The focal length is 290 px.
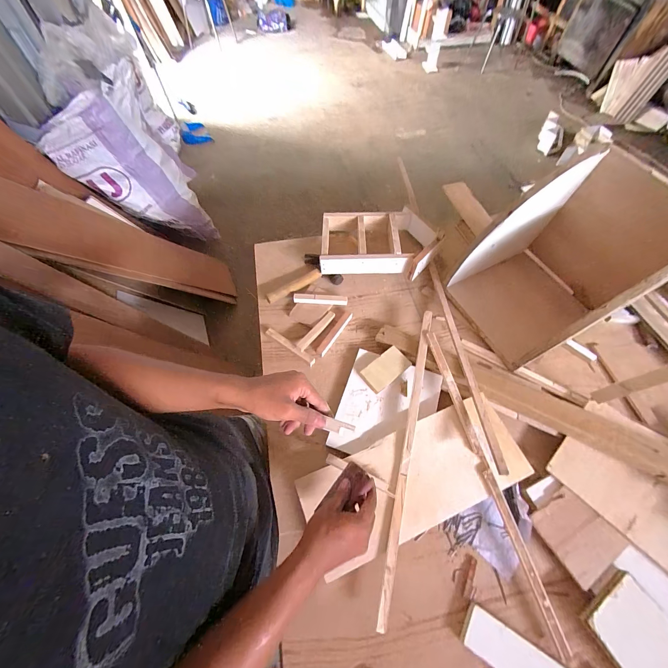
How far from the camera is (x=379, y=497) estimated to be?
1.782 feet

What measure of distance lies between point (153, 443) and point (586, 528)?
735 millimetres

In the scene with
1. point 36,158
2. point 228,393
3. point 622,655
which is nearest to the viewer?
point 228,393

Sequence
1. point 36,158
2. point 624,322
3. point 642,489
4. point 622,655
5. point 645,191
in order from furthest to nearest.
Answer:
point 36,158 → point 624,322 → point 645,191 → point 642,489 → point 622,655

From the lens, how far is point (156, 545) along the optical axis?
275 millimetres

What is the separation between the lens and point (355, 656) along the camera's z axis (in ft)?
1.54

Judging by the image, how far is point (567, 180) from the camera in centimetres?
62.7

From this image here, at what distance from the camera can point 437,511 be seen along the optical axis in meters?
0.54

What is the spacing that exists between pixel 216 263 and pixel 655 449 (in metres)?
1.86

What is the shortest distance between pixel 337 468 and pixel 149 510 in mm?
352

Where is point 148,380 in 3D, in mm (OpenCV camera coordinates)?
(-238, 59, 375)

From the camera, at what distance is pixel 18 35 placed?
1573 millimetres

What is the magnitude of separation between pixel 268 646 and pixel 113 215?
1.75m

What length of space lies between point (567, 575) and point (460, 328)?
52.1cm

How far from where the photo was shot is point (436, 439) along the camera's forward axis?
60.1 cm

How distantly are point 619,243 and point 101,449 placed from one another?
105.9 cm

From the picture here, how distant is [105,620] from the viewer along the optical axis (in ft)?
0.68

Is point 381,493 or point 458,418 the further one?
point 458,418

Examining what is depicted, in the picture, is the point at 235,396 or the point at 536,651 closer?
the point at 235,396

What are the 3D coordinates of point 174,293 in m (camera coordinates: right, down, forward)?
(-0.818, -0.211, 1.507)

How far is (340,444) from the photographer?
609mm

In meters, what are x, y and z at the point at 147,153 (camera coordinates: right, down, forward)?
(-0.944, -0.912, 1.484)
